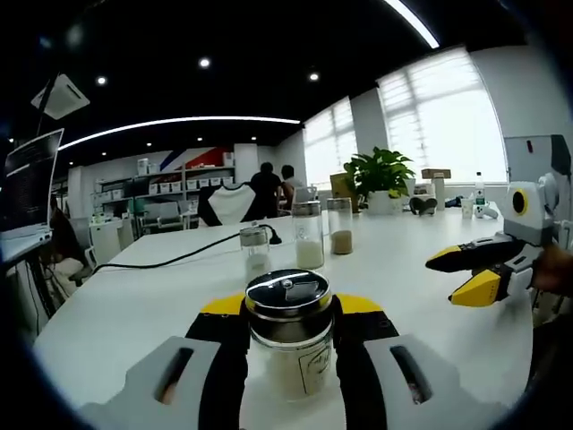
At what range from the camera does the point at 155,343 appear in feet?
0.406

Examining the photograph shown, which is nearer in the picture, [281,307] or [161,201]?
[281,307]

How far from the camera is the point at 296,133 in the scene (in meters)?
4.602

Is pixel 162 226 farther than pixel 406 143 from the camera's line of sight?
Yes

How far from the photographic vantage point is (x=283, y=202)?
2.853m

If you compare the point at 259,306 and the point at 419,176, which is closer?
the point at 259,306

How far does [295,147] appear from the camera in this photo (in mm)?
4714

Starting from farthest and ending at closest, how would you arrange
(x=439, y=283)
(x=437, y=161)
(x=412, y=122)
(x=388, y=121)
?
1. (x=388, y=121)
2. (x=412, y=122)
3. (x=437, y=161)
4. (x=439, y=283)

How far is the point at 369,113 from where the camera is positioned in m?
2.543

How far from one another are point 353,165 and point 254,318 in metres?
1.007

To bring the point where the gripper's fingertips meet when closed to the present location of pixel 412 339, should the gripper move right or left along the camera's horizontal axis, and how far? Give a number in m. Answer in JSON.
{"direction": "right", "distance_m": 0.047}

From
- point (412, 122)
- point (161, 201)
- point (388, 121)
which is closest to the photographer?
point (412, 122)

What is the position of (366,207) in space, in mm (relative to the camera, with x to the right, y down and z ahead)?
(472, -38, 1139)

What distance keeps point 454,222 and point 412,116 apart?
85.86 inches

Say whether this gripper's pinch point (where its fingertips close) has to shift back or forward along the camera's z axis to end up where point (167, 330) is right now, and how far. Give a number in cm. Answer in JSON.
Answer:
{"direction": "forward", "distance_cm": 2.8}

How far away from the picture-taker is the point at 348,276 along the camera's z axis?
0.291m

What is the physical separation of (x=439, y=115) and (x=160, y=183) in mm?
5761

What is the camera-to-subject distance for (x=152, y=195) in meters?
3.840

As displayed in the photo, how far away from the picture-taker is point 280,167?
5463 mm

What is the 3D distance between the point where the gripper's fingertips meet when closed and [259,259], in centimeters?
16.7

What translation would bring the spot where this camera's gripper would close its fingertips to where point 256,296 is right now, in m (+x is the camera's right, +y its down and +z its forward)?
(-0.016, -0.008, -0.035)

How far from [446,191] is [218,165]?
16.612 ft

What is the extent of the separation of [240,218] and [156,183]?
14.268ft

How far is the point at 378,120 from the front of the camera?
242.2cm

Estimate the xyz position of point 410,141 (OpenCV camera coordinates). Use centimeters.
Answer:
(159.8, -97.7, 205.9)

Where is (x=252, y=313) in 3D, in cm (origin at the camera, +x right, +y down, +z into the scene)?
(-2.1, 5.2, 8.6)

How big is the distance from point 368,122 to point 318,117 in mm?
1478
